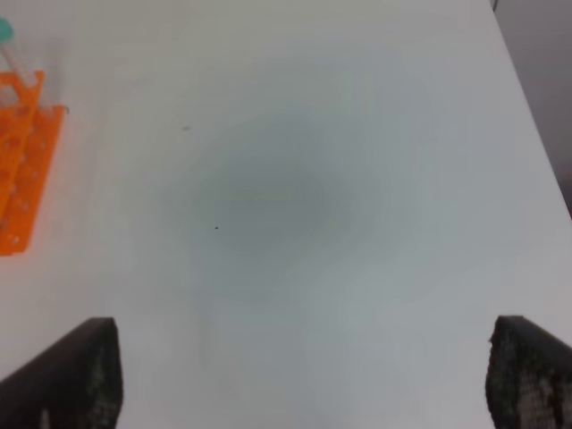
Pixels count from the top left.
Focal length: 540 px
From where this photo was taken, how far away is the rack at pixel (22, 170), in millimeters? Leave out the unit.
496
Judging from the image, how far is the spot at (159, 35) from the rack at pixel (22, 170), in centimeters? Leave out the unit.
23
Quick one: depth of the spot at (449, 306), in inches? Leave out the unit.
17
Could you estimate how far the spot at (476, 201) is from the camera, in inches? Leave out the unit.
19
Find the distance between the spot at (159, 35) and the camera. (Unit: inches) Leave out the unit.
24
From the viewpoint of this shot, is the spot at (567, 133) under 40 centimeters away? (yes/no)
No
